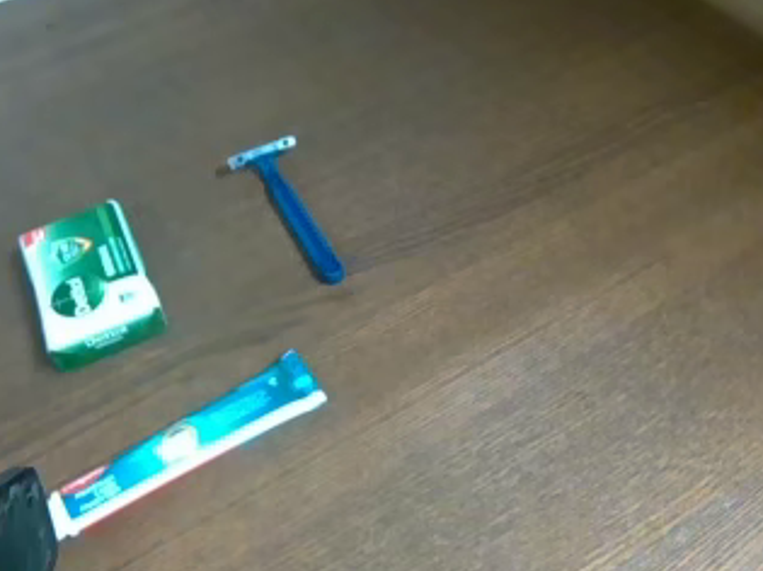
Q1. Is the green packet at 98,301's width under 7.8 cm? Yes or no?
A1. yes

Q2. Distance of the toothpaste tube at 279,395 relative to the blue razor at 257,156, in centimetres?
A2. Around 17.7 cm, point to point.

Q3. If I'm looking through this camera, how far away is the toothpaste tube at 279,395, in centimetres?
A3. The toothpaste tube at 279,395 sits about 38.4 cm away.

